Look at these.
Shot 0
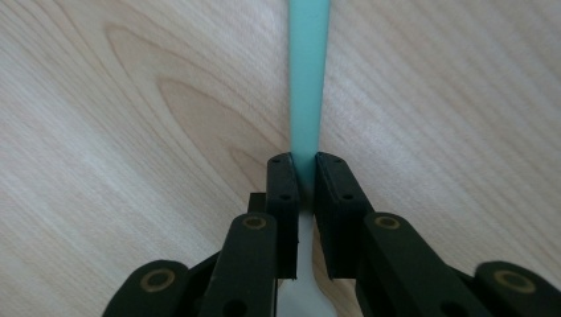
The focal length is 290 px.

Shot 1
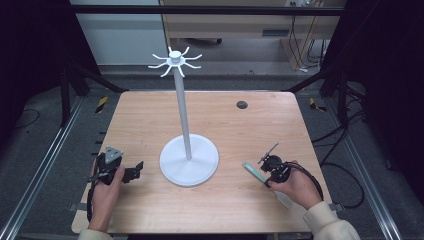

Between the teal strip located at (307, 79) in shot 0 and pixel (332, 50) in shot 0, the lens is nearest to the teal strip located at (307, 79) in shot 0.
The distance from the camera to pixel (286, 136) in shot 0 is 12cm.
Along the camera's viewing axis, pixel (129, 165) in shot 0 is 12cm out.
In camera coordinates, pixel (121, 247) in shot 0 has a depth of 13cm.
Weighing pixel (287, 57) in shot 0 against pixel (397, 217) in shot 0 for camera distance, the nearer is pixel (397, 217) in shot 0.
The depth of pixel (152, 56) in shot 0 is 11cm.
